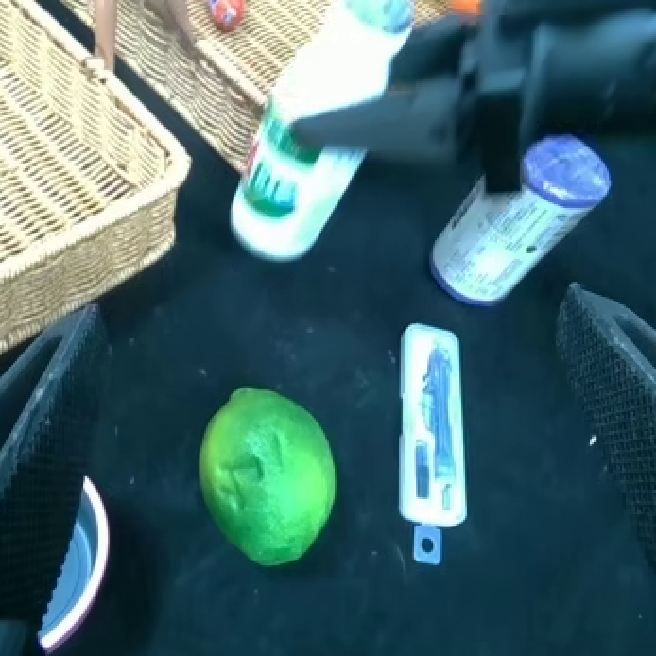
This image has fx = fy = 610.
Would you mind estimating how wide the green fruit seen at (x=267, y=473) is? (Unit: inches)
That'd be about 2.5 in.
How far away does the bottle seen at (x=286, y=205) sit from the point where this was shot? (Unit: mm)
304 mm, roughly.
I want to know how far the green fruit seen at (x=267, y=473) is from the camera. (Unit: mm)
I'd say 273 mm.
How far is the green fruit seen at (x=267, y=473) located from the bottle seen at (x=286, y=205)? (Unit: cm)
That's roughly 13.1 cm.
